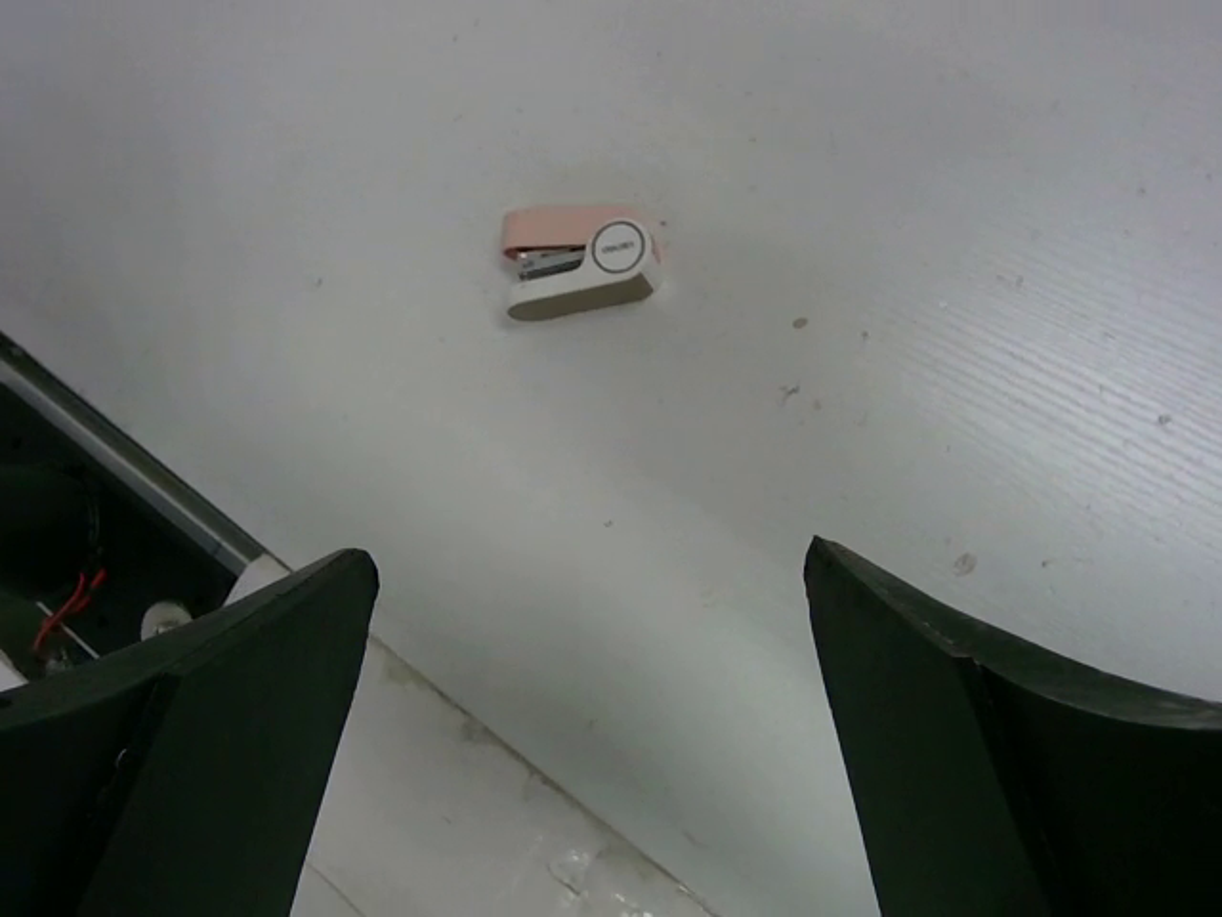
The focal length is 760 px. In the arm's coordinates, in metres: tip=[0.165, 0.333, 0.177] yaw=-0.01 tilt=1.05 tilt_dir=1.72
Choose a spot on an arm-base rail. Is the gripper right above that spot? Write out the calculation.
Arm-base rail: pixel (146, 469)
Spot straight below the gripper: (705, 569)
Error right in the picture ≈ -0.276 m
Error up in the picture ≈ 0.051 m
Picture right, in the arm's axes = (cos(yaw), sin(yaw)) = (cos(-0.01), sin(-0.01)) = (1.000, -0.010)
Picture up, in the arm's axes = (-sin(yaw), cos(yaw)) = (0.010, 1.000)
Move = error right · picture right + error up · picture up = -0.276 · (1.000, -0.010) + 0.051 · (0.010, 1.000) = (-0.275, 0.054) m
Goal = tip + move = (0.165, 0.333) + (-0.275, 0.054) = (-0.110, 0.387) m
Length of the move = √((-0.275)² + 0.054²) = 0.280 m
Lined up (within 0.02 m)? 0.280 ≥ 0.02, so no
